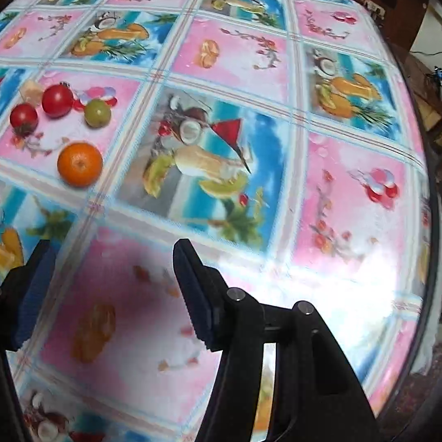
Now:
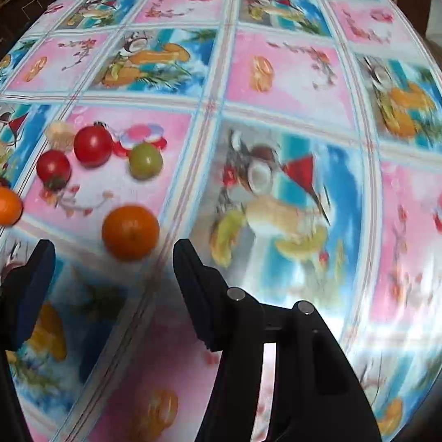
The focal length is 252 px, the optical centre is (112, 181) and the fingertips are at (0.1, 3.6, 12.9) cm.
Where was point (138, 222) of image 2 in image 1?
[86, 157]
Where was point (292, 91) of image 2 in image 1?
[233, 69]
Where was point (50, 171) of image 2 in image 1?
[21, 119]
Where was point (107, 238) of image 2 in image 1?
[61, 170]
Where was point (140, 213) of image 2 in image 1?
[88, 151]
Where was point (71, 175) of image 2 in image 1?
[37, 124]
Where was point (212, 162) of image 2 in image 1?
[151, 117]
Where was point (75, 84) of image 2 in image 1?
[48, 53]
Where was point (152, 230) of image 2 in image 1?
[97, 166]
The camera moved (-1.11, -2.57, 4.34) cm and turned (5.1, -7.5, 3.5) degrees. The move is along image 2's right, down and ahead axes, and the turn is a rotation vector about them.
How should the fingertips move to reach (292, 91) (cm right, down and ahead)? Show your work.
Match in image 1: (233, 69)
Lens distortion: too large to triangulate
Estimated depth: about 16.4 cm
Right of the camera: about 15.3 cm
Down from the camera: about -7.7 cm
From the fingertips = (right, down, depth) - fingertips = (15.3, -7.7, 16.4) - (0.1, 3.6, 12.9) = (15.2, -11.3, 3.5) cm
Is that point where the fingertips would close? no
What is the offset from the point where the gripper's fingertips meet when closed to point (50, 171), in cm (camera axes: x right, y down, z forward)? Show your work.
Match in image 1: (21, 119)
Lens distortion: too large to triangulate
Estimated depth: about 18.9 cm
Right of the camera: about -4.8 cm
Down from the camera: about -0.8 cm
From the fingertips = (right, down, depth) - fingertips = (-4.8, -0.8, 18.9) - (0.1, 3.6, 12.9) = (-4.9, -4.4, 6.0) cm
Is that point where the fingertips would close? no
